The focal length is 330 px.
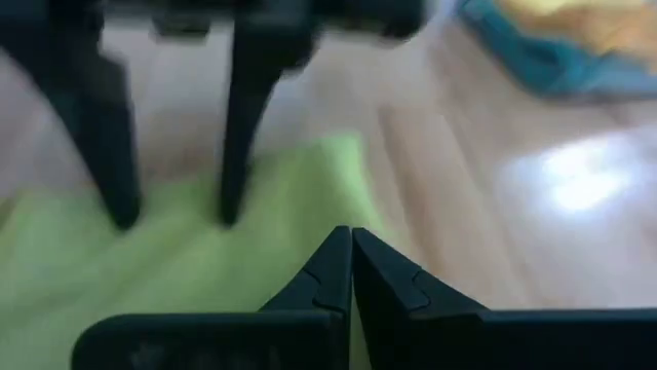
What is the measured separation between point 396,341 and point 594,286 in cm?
13.2

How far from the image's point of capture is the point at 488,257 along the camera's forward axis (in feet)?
0.48

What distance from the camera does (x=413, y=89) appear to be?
0.709 feet

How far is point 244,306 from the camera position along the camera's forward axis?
0.12m

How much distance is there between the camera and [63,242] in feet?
0.41

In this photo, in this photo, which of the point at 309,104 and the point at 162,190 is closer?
the point at 162,190

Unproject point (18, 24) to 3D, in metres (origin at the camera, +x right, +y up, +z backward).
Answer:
(-0.088, 0.046, -0.094)

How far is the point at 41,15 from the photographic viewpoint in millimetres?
95

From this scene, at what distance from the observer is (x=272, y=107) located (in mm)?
190

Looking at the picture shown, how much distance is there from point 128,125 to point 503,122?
0.20m

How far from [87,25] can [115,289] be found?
93 millimetres

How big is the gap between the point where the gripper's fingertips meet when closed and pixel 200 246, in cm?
6.5

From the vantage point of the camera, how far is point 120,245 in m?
0.13

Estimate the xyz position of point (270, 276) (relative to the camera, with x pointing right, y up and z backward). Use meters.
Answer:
(-0.022, -0.035, -0.127)

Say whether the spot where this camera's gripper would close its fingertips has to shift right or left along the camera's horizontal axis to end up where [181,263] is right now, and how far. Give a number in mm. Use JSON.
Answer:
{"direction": "left", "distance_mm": 66}

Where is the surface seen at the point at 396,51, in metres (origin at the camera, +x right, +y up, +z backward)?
(0.049, 0.097, -0.241)

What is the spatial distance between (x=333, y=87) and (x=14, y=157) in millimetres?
163

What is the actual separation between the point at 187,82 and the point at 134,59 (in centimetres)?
3.9

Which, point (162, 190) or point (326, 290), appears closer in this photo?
point (326, 290)

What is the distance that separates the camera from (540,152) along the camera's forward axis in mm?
194

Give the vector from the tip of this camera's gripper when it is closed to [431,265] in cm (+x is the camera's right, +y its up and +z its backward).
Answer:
(3.3, -1.5, -3.3)

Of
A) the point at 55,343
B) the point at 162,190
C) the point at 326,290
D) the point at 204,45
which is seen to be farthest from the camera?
the point at 204,45

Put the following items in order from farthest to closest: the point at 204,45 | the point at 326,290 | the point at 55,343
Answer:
the point at 204,45, the point at 55,343, the point at 326,290

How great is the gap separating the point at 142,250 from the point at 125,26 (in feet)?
0.57

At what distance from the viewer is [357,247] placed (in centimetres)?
8.9

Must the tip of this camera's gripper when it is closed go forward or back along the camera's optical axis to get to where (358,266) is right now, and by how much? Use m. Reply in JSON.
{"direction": "back", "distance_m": 0.020}

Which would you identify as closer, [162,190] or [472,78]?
[162,190]
